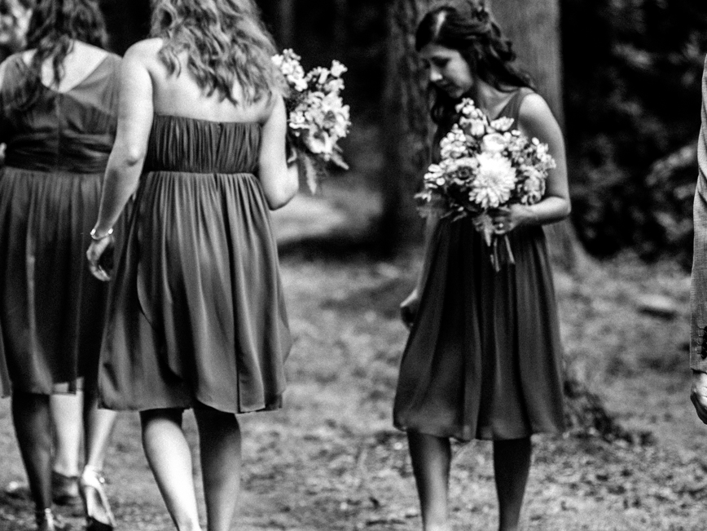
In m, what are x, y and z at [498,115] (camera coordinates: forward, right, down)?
(5.42, 0.58, -0.60)

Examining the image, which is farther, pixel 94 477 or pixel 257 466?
pixel 257 466

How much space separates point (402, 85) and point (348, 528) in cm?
264

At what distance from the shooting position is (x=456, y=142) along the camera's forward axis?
5.19m

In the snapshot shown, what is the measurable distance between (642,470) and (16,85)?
3.86 metres

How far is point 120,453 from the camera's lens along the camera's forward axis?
316 inches

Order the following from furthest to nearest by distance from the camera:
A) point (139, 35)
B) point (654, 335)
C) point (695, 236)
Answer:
point (139, 35) → point (654, 335) → point (695, 236)

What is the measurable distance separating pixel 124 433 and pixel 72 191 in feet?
9.34

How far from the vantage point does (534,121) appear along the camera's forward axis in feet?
17.5

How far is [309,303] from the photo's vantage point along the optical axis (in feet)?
42.5

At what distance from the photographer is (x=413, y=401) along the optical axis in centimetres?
540

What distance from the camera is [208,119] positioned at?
5056 mm

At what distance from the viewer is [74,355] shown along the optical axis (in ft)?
20.0

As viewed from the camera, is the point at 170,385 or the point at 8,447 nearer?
the point at 170,385

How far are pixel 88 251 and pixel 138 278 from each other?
0.28 m

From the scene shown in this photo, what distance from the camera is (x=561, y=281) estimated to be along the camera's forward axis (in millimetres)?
11456

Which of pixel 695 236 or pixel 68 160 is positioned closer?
pixel 695 236

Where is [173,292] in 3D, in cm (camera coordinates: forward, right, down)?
(500, -68, 10)

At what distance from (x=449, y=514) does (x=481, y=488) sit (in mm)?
1226

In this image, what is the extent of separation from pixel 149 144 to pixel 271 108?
1.67 ft

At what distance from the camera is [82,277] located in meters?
6.12

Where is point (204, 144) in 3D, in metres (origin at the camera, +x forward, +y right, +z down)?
(5.07, -0.57, -0.46)

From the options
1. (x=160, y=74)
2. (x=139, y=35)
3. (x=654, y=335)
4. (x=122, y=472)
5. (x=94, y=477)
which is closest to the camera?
(x=160, y=74)
